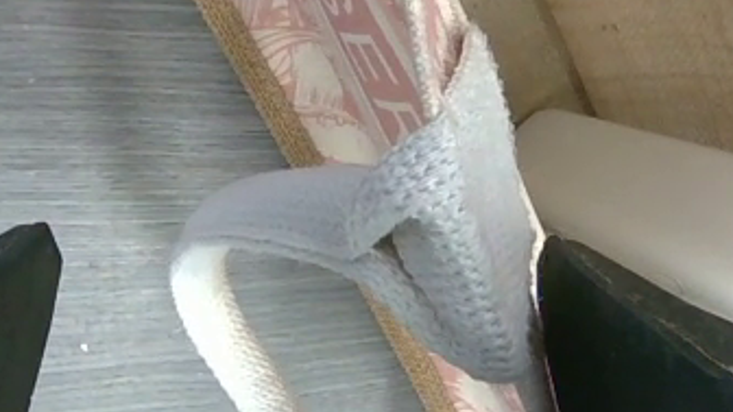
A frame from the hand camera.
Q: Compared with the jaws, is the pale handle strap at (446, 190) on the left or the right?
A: right
